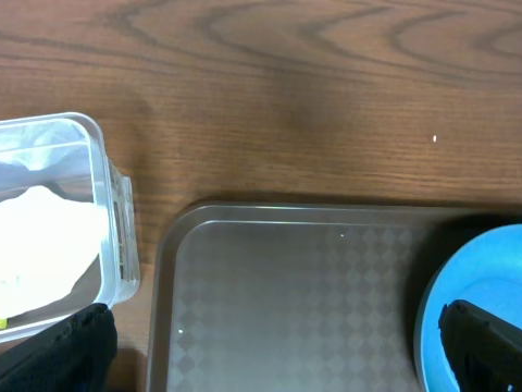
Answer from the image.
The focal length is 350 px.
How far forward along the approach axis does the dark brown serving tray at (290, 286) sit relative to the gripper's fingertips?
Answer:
~17.0 centimetres
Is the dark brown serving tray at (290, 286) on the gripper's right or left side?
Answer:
Right
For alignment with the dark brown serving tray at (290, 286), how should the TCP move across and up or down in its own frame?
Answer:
1.4 centimetres right, 13.3 centimetres down
